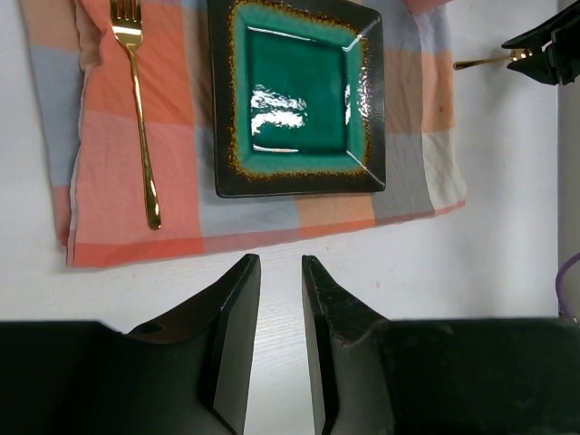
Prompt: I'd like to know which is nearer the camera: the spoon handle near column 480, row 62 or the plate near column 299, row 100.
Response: the plate

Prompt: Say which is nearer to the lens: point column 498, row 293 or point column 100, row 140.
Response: point column 100, row 140

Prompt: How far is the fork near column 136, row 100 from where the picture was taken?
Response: 290mm

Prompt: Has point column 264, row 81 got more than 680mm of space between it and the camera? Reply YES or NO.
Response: NO

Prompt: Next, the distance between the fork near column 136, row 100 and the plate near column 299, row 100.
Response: 160mm

